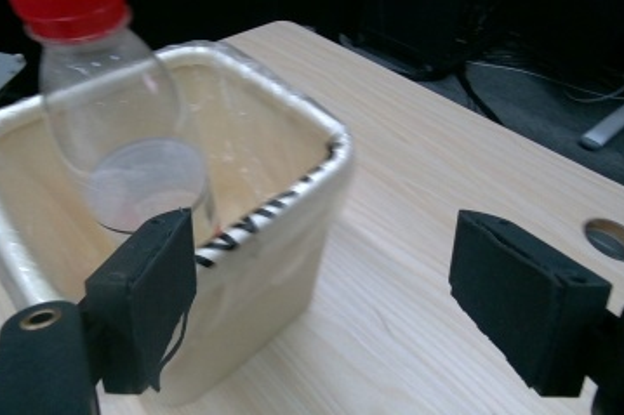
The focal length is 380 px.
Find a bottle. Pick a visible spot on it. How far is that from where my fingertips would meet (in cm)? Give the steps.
Where the fingertips would meet: at (319, 228), depth ≈ 11.2 cm
Bottle: at (117, 115), depth ≈ 14.8 cm
Forward = object depth − fingertip depth = 14.8 − 11.2 = 3.6 cm
Right of the fingertips ≈ -7.7 cm
Down from the fingertips ≈ -4.2 cm
Total distance = √(forward² + right² + down²) = √(3.6² + (-7.7)² + (-4.2)²) = 9.5 cm
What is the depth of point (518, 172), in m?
0.394
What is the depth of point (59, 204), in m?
0.240
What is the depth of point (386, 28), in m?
1.659
